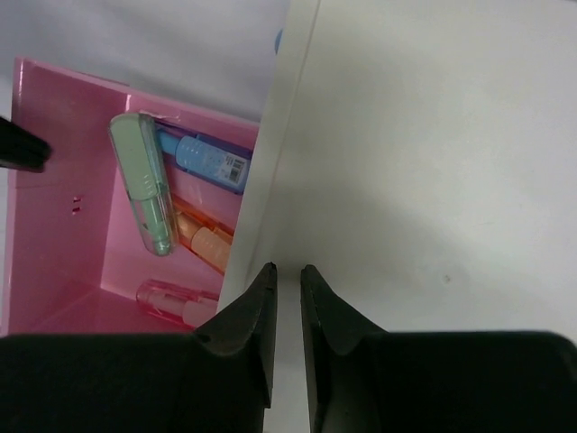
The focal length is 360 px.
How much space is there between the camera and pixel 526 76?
0.123 meters

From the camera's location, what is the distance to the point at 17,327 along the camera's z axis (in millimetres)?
191

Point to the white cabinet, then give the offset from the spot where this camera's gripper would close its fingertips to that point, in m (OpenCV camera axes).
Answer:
(424,162), offset (0.052, -0.044, -0.014)

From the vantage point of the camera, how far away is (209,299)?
0.778 ft

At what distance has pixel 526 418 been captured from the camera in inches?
1.16

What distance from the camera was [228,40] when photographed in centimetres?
27.6

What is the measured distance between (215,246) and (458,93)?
0.510 ft

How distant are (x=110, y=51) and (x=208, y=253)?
0.199m

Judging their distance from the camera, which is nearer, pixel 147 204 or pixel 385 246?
pixel 385 246

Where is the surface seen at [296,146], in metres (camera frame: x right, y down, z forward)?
(0.000, -0.029, 0.139)

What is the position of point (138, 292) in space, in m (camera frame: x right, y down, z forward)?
(-0.109, 0.050, 0.246)

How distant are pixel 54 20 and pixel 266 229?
0.285m

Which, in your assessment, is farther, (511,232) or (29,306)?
(29,306)

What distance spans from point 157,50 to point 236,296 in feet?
0.751

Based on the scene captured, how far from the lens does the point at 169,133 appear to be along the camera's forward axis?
0.688 feet

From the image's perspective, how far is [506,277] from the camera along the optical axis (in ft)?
0.470

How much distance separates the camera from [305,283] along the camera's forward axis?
0.401 ft

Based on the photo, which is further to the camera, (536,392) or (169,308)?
(169,308)
